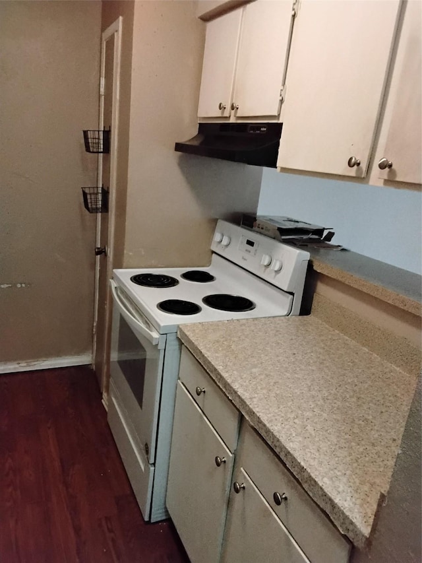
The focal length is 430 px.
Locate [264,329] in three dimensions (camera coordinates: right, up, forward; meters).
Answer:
(0.20, -0.18, 1.60)

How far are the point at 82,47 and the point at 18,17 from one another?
340 mm

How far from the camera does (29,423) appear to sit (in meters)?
2.38

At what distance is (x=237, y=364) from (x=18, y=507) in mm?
1248

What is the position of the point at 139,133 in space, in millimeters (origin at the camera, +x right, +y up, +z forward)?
(-338, 697, 2053)

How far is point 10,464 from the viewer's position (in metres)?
2.06

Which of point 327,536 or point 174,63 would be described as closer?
point 327,536

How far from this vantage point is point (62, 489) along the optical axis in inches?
77.2

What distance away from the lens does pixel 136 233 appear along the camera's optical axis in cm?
217

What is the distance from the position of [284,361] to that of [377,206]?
175cm

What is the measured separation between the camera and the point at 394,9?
1.10 m

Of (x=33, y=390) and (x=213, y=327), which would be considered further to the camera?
(x=33, y=390)

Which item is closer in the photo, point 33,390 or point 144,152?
point 144,152

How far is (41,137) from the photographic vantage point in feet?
8.22

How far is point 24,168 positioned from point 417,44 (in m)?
2.16

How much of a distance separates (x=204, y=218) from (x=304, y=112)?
0.96 m

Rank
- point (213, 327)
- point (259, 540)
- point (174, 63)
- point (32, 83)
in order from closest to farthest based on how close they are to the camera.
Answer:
point (259, 540)
point (213, 327)
point (174, 63)
point (32, 83)

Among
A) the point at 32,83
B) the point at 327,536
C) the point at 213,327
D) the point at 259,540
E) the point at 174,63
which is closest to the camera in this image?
the point at 327,536

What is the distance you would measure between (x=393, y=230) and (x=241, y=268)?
1139 millimetres

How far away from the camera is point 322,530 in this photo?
0.91 m

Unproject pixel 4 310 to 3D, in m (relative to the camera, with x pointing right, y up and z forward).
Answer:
(-1.29, -0.18, 2.71)

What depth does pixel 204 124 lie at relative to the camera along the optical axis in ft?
6.82

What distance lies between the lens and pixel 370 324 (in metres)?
1.56
